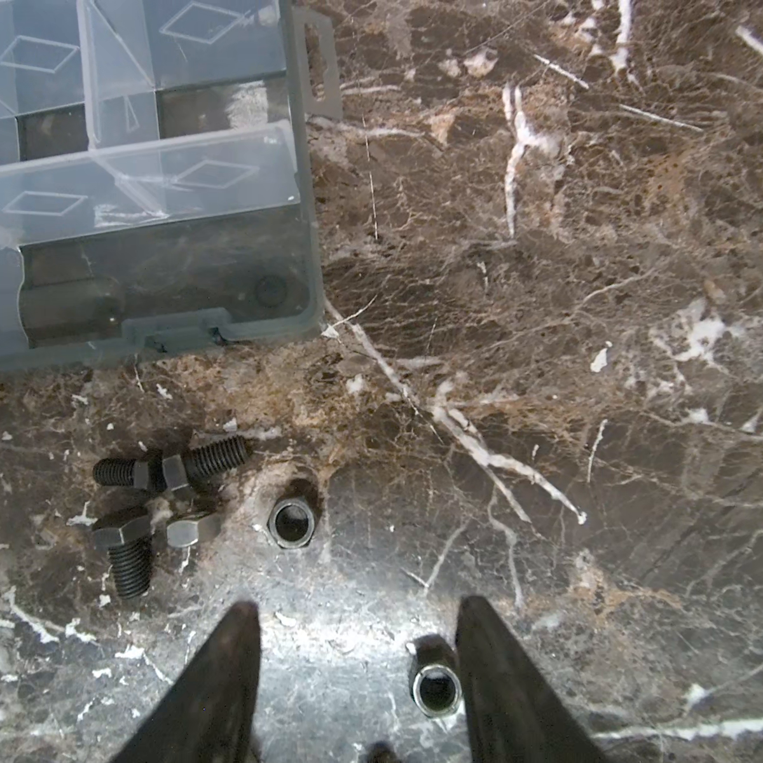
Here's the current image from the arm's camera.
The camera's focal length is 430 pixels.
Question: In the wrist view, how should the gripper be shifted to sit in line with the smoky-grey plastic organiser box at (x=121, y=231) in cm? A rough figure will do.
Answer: left: 12 and up: 5

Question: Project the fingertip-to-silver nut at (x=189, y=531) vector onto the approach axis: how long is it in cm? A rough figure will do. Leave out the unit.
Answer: 7

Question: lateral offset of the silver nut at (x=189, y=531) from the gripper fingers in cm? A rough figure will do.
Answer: left: 7

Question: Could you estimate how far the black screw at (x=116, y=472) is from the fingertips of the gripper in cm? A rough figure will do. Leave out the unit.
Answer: 15

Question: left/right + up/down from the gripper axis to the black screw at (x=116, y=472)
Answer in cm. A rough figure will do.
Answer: left: 11 and down: 3

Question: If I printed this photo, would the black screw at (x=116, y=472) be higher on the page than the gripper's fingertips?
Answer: yes

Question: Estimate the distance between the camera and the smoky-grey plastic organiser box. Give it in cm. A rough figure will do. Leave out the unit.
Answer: 21

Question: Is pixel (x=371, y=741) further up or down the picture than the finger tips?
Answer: down

